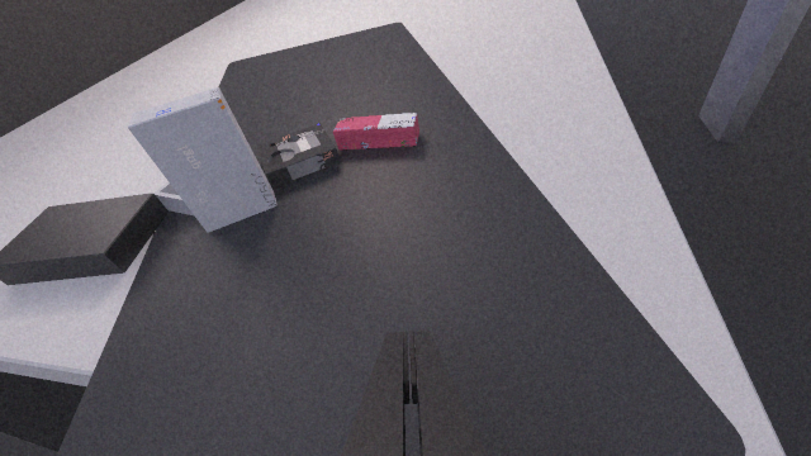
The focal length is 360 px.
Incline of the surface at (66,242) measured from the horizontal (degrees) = 0
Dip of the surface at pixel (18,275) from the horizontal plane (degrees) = 90
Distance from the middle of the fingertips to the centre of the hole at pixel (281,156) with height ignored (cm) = 24.5
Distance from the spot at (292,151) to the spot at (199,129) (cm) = 9.9
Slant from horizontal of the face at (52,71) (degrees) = 90
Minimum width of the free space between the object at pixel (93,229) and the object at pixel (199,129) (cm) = 4.3
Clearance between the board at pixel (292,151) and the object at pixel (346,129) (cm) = 0.5
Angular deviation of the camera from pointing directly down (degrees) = 47
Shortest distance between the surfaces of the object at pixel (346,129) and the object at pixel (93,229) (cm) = 16.2
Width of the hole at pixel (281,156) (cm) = 2.5
